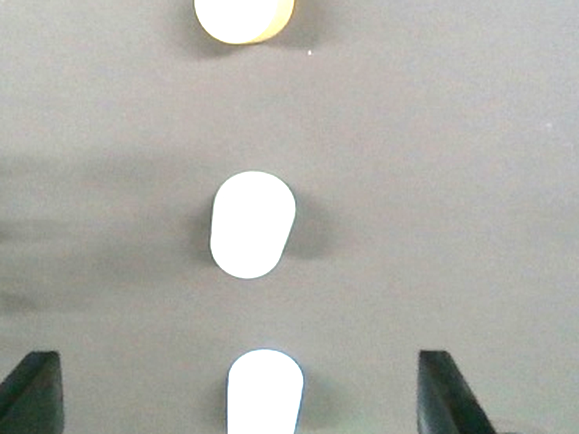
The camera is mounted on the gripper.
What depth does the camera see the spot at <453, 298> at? The spot at <453, 298> appears at a camera distance of 0.607 m.
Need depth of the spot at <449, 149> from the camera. The camera's distance to the spot at <449, 149> comes out to 0.549 m.
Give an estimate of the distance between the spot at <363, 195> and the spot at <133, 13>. The distance from the spot at <363, 195> to the spot at <133, 13> is 0.261 m.
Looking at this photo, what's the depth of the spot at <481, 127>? Judging by eye, the spot at <481, 127> is 0.541 m from the camera.
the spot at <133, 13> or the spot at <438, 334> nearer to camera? Of the spot at <133, 13> and the spot at <438, 334>, the camera is closer to the spot at <133, 13>.
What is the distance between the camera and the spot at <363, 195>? The scene depth at the spot at <363, 195> is 0.567 m.
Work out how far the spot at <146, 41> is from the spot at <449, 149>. The distance separating the spot at <146, 41> and the spot at <449, 149> is roughly 0.286 m.
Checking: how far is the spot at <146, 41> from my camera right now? Looking through the camera, the spot at <146, 41> is about 0.513 m away.
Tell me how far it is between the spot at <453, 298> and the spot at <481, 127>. The direct distance between the spot at <453, 298> and the spot at <481, 127> works out to 0.172 m.
